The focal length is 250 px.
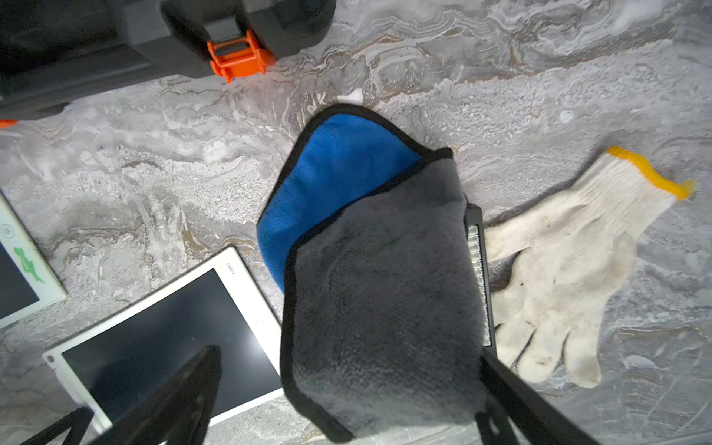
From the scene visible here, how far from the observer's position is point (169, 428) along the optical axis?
0.218ft

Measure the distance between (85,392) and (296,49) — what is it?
395mm

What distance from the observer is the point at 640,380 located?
257 mm

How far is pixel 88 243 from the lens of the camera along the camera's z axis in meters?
0.243

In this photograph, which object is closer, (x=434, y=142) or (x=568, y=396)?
(x=434, y=142)

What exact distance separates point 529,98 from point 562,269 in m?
0.143

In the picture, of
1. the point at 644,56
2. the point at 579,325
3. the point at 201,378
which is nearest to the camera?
the point at 201,378

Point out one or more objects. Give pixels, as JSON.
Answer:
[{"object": "blue-grey cloth", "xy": [378, 288]}]

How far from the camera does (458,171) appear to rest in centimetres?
21.7

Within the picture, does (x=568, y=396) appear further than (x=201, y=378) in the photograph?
Yes

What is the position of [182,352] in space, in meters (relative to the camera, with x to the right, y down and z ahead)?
(-0.173, 0.128, 0.259)

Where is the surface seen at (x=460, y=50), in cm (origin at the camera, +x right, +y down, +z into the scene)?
(9.0, -12.8, 20.1)

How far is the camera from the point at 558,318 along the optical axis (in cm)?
23.4

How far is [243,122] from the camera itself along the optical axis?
0.217 m

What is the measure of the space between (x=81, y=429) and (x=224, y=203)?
29.6 centimetres

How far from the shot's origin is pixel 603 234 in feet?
0.702

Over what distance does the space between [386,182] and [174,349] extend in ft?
0.878

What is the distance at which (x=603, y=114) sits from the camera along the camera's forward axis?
0.677 ft
